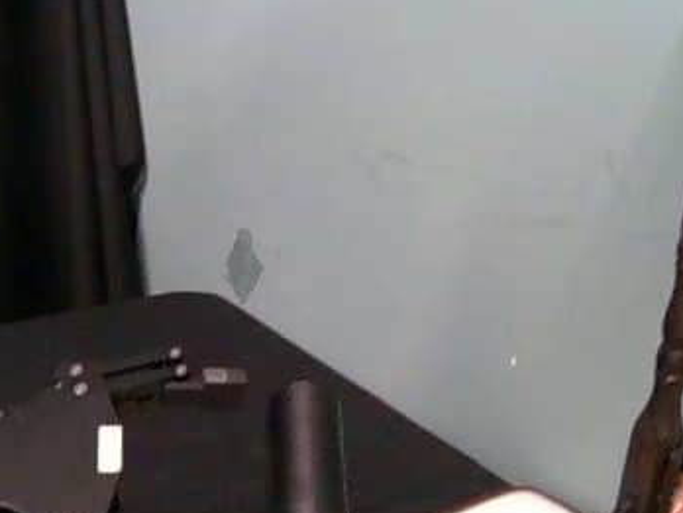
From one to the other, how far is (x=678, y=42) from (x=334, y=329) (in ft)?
1.135

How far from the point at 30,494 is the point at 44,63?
69.3cm

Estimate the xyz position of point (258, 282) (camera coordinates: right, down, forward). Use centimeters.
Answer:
(-8.1, 2.5, 73.6)

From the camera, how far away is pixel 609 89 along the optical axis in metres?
0.424

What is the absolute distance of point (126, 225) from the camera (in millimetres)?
911

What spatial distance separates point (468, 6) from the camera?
1.615ft

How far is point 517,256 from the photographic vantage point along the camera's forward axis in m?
0.484

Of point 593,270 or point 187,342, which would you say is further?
point 187,342

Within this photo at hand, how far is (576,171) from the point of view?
1.460ft

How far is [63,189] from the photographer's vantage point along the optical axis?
86.7cm

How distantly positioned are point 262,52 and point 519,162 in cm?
29.2

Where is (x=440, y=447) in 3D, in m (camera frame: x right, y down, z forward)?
(0.067, 0.130, 0.523)

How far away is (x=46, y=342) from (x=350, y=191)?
29.2 cm

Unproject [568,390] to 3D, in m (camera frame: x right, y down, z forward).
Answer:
(0.134, 0.080, 0.466)

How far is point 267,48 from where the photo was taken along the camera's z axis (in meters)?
0.670

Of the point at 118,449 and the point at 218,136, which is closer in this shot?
the point at 118,449

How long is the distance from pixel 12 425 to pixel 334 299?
0.387m

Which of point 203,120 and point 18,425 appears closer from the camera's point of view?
point 18,425

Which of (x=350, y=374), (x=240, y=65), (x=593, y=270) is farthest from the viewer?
(x=240, y=65)

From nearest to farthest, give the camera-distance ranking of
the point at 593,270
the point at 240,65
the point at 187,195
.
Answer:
the point at 593,270 → the point at 240,65 → the point at 187,195

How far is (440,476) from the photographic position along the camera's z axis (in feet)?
1.607

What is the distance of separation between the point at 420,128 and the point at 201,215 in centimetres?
34.2

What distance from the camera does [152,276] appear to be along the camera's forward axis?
0.936 metres
